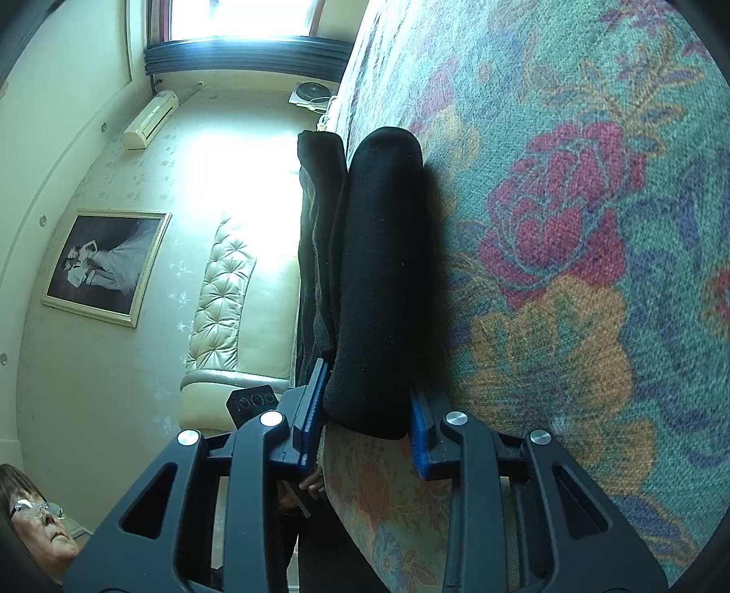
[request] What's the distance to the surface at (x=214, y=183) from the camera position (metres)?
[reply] 1.768 metres
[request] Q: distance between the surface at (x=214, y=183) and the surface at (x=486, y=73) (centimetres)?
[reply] 219.2 centimetres
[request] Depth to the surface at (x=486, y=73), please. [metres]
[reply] 0.091 metres
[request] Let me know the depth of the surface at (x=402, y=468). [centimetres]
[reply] 13.9 centimetres
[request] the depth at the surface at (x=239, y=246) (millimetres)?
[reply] 1437 millimetres
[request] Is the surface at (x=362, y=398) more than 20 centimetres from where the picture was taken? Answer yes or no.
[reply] no
